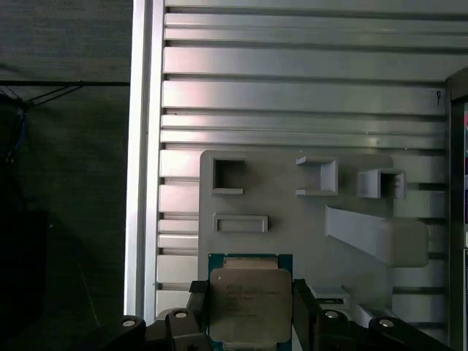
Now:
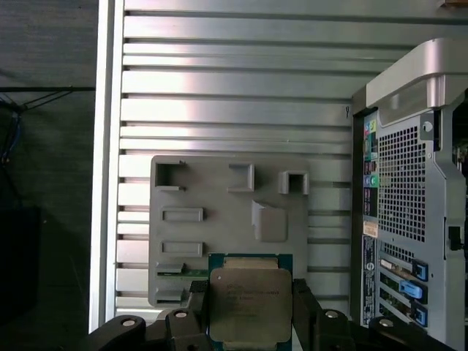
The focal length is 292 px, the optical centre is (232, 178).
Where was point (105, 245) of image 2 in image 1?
[143, 261]
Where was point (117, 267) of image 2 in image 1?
[157, 288]
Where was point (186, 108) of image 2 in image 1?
[244, 94]
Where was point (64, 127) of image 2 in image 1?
[72, 125]
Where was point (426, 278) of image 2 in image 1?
out of view
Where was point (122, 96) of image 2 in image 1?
[164, 79]
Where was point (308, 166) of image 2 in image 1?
[392, 164]
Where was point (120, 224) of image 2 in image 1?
[161, 236]
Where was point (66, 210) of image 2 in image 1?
[73, 214]
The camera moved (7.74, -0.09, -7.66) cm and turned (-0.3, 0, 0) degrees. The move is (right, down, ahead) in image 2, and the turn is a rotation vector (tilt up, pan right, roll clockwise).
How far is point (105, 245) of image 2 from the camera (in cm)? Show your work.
In image 1: (143, 261)
Lens distortion: small
Without the rotation = (143, 261) rotated by (0.3, 0, 0) degrees = (143, 259)
Parallax in x = 143 - 105 = 38 px
Pixels from centre = 143 - 232 = -89 px
Depth = (focal length · move right - pixels from centre · move ahead) / parallax = (292 · 7.74 - (-89) · (-7.66)) / 38 = (2260.08 - 681.74) / 38 = 1578.34 / 38 = 41.5 cm
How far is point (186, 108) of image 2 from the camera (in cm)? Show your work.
In image 1: (244, 94)
Lens distortion: small
Without the rotation = (244, 94) rotated by (0.3, 0, 0) degrees = (244, 92)
Parallax in x = 244 - 186 = 58 px
Pixels from centre = 244 - 232 = 12 px
Depth = (focal length · move right - pixels from centre · move ahead) / parallax = (292 · 7.74 - 12 · (-7.66)) / 58 = (2260.08 - (-91.92)) / 58 = 2352 / 58 = 40.6 cm
